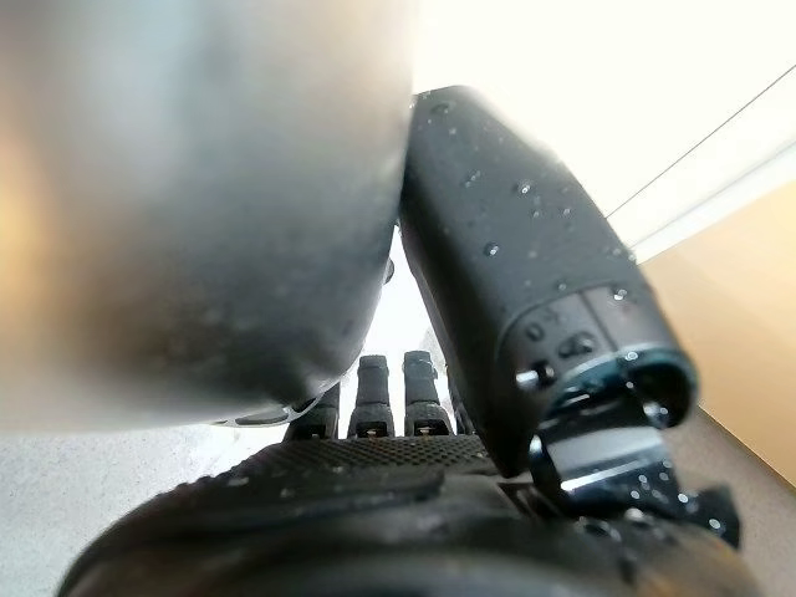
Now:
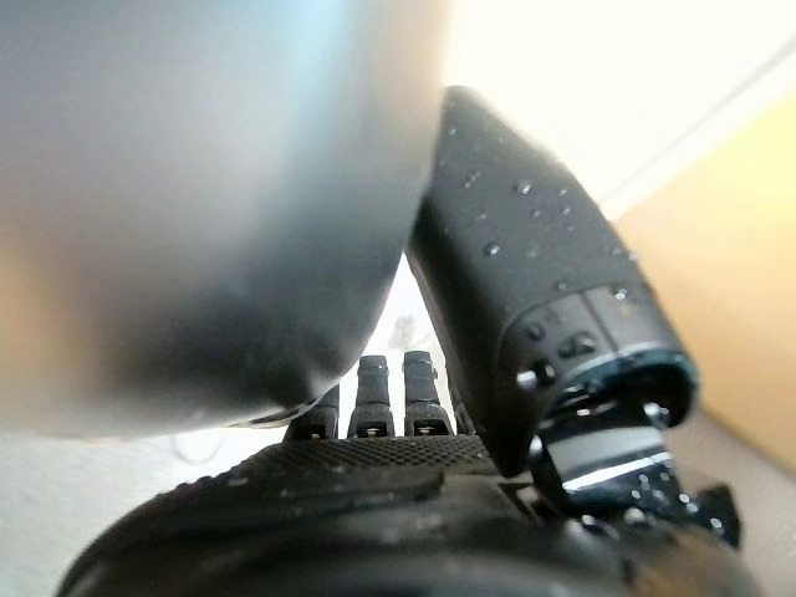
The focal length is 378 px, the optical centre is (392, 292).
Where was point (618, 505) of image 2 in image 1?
on the gripper
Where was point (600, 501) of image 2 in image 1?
on the gripper
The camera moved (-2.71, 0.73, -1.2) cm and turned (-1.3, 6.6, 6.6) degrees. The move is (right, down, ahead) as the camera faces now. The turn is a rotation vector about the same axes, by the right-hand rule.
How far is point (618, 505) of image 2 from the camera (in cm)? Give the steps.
Same point in image 1: it moves with the camera, so can't triangulate
Depth ≈ 5.0 cm
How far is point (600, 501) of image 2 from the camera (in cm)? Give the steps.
Same point in image 1: it moves with the camera, so can't triangulate
Depth ≈ 5.0 cm
